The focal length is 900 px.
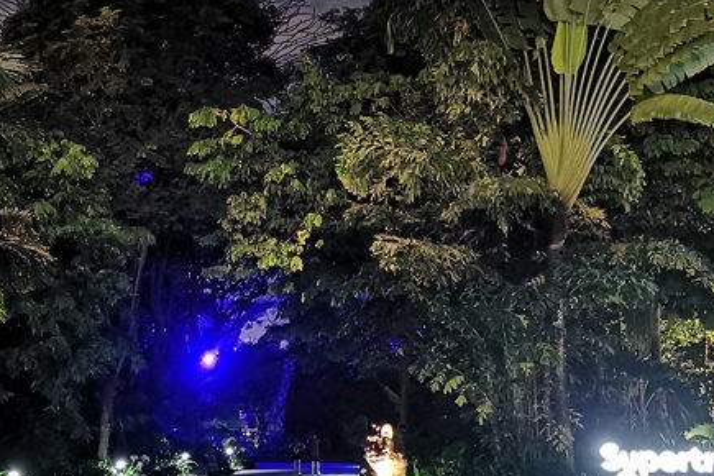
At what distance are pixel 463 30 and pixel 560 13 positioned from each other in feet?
4.42

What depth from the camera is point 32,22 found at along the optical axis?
1858 cm

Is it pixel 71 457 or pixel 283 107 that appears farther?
pixel 71 457

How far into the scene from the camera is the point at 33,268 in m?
13.0

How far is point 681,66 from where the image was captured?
41.6 feet

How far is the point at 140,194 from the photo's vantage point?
19.3 m

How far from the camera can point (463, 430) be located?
69.5ft

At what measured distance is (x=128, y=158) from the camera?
1814 cm

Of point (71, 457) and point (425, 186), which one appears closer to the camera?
point (425, 186)

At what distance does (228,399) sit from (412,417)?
12701mm

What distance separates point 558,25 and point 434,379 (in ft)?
17.4

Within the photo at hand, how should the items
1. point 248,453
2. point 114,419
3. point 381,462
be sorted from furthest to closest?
point 248,453 > point 114,419 > point 381,462

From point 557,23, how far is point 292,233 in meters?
5.03

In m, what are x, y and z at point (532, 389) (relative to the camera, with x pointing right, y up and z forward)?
(2.48, -2.15, 13.18)

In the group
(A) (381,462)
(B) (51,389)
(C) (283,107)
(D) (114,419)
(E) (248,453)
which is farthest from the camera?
(E) (248,453)

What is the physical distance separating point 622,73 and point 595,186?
1.71m

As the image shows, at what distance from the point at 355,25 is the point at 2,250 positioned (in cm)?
760

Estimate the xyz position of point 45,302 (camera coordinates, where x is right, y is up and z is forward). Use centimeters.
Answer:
(-592, -124, 1676)

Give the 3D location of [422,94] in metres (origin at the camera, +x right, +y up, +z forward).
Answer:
(1.01, 2.23, 13.99)

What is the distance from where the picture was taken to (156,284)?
24766 millimetres

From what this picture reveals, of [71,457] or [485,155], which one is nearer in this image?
[485,155]

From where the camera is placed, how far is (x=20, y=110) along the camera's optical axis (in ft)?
56.0

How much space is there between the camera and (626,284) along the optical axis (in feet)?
41.7
